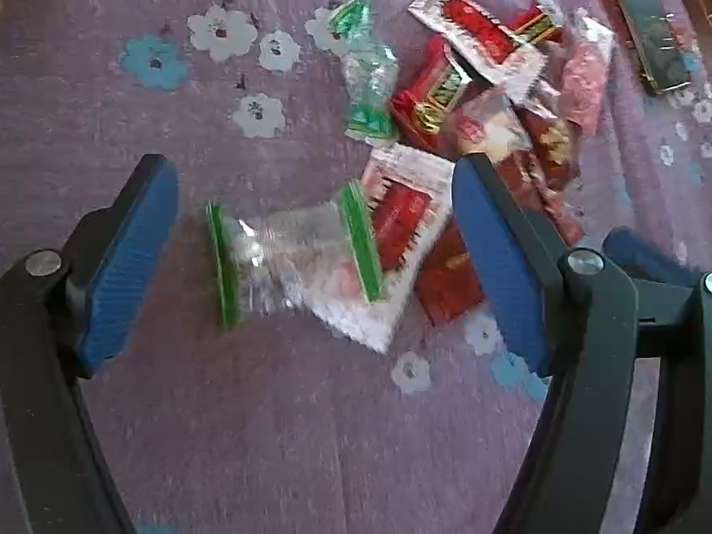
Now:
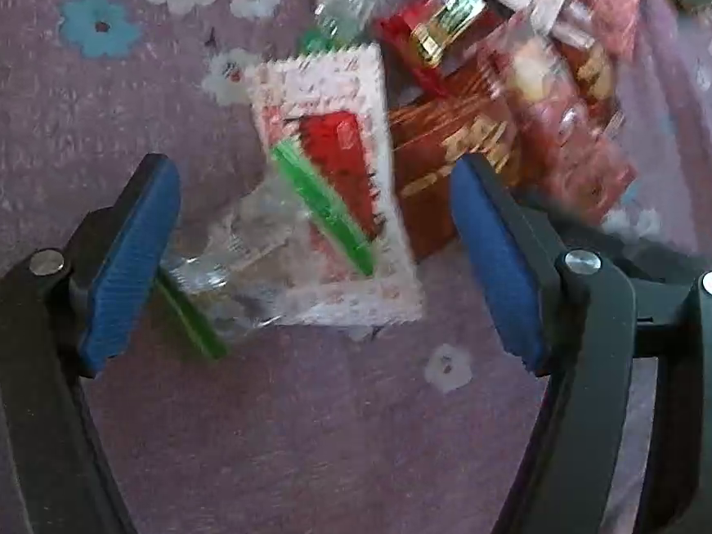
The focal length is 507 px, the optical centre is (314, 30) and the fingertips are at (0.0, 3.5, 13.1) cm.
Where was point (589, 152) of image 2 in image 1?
[545, 210]
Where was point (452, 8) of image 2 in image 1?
[440, 78]
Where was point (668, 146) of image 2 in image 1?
[623, 212]
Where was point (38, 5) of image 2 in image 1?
[104, 38]
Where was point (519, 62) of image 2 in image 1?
[489, 128]
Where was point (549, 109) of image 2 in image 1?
[512, 169]
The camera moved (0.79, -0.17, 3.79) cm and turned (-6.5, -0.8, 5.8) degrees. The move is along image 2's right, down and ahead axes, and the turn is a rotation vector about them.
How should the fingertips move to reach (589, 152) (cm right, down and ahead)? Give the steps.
Match in image 1: (545, 210)
Lens distortion: too large to triangulate
Estimated depth ≈ 17.1 cm
Right of the camera ≈ 10.7 cm
Down from the camera ≈ 4.7 cm
Offset = (right, down, depth) − fingertips = (10.7, 4.7, 17.1) − (0.0, 3.5, 13.1) = (10.7, 1.2, 4.0) cm
Between the fingers? no
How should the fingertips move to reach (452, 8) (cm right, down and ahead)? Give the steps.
Match in image 1: (440, 78)
Lens distortion: small
Without the rotation = (440, 78) rotated by (6.5, 0.8, -5.8) degrees = (448, 7)
Parallax in x = 448 − 452 = -4 px, too small to triangulate
Estimated depth ≈ 17.3 cm
Right of the camera = (x − centre x) × depth / focal length = (452 − 314) × 17.3 / 507 = 4.7 cm
Down from the camera = (y − centre y) × depth / focal length = (8 − 30) × 17.3 / 507 = -0.8 cm
Offset = (right, down, depth) − fingertips = (4.7, -0.8, 17.3) − (0.0, 3.5, 13.1) = (4.7, -4.3, 4.2) cm
Between the fingers? no
